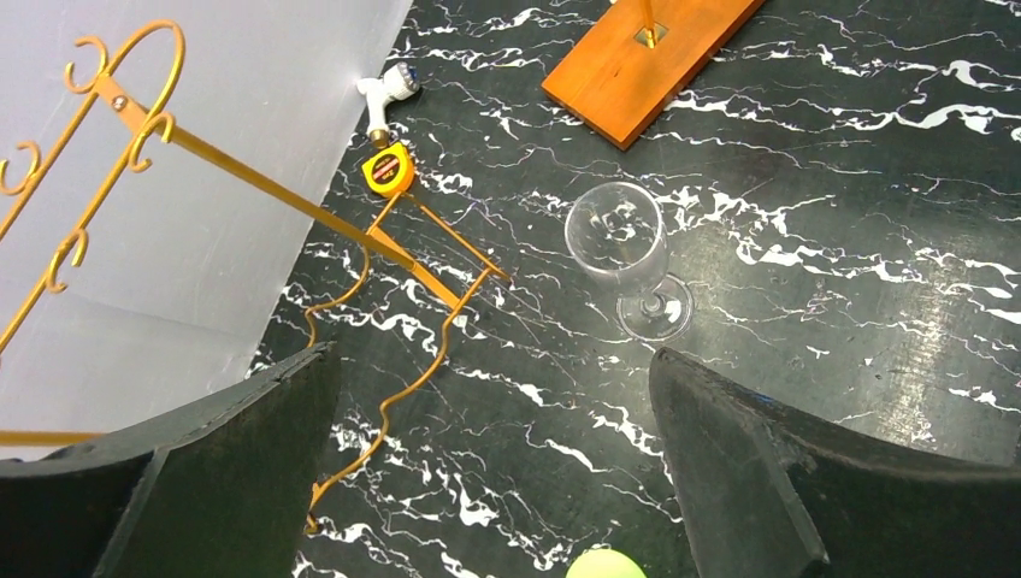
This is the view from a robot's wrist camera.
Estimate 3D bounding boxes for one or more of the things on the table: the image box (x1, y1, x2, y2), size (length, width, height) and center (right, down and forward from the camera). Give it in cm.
- yellow tape measure: [362, 141, 415, 199]; [6.0, 5.8, 2.0]; [-13.9, -13.5, 61.7] cm

